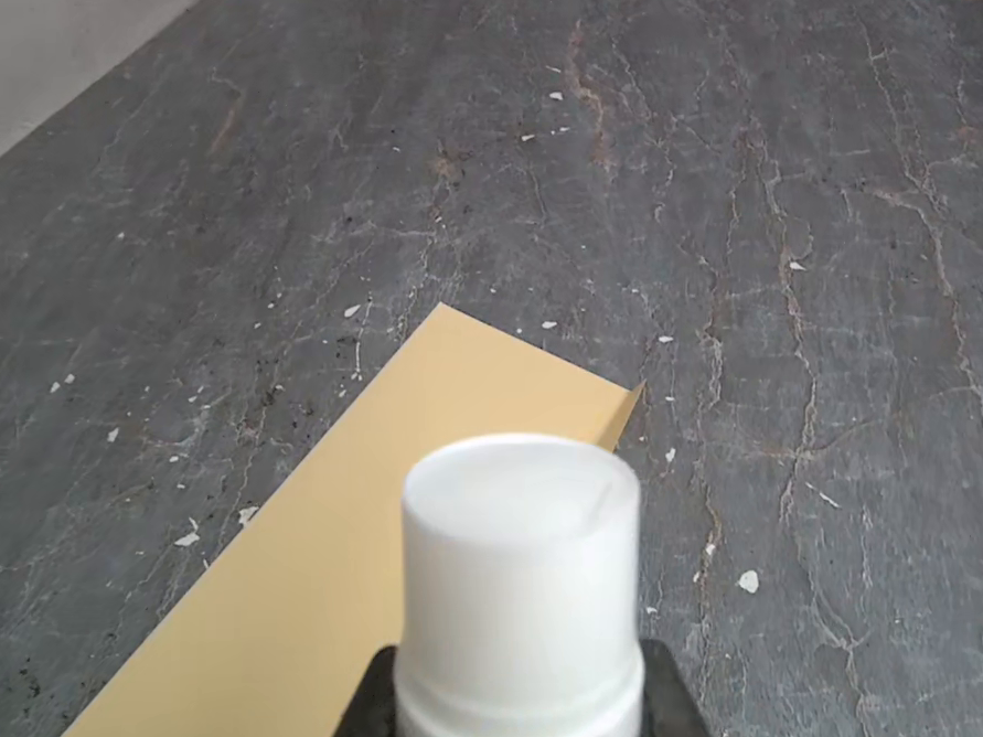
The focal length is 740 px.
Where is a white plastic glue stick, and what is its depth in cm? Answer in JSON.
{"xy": [520, 654], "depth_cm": 6.3}
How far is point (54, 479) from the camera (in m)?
0.336
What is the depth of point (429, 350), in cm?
36.0
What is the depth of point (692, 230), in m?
0.397
